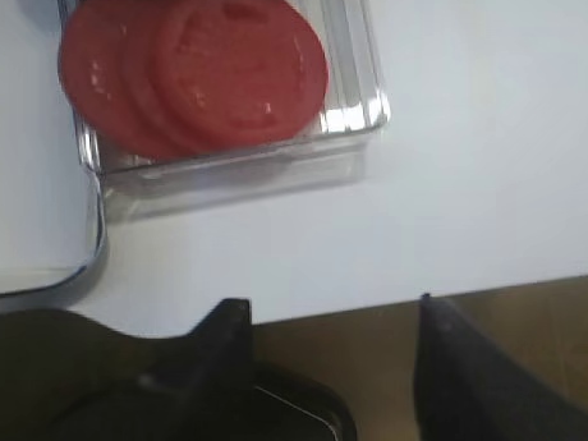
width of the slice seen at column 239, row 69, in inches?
about 3.0 inches
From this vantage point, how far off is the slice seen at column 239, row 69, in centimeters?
about 28.3 centimeters
